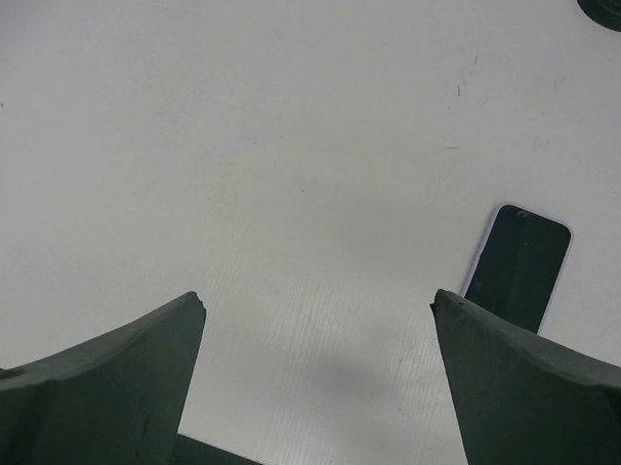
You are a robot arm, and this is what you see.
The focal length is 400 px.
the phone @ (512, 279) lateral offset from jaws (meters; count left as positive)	-0.174
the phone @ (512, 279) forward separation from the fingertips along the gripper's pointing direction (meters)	0.128
